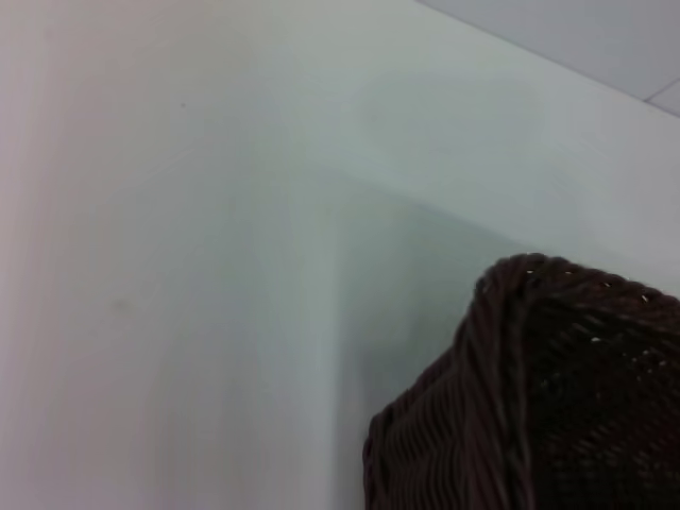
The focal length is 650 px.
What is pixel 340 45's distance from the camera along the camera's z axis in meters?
0.35

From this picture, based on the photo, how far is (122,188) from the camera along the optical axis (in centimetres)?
26.2

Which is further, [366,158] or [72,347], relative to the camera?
[366,158]

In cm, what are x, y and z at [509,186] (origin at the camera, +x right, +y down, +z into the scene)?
(9.9, -4.0, 36.4)

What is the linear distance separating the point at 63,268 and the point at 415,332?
0.504 feet

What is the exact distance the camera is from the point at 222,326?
0.854 ft

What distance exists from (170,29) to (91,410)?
17.4 cm

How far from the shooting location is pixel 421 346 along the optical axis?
0.982ft

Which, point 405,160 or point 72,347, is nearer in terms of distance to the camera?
point 72,347

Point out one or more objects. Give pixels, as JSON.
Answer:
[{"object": "basket", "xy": [543, 405]}]

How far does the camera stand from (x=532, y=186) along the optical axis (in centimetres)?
37.3

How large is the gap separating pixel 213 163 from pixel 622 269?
0.805 ft

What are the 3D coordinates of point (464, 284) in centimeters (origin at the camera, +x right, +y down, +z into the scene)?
(6.6, 1.3, 32.4)

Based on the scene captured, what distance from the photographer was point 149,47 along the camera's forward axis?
0.954 feet

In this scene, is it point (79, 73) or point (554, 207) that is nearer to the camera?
point (79, 73)

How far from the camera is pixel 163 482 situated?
231 mm

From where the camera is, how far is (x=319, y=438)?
0.26 meters

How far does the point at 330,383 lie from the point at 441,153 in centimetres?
14.6
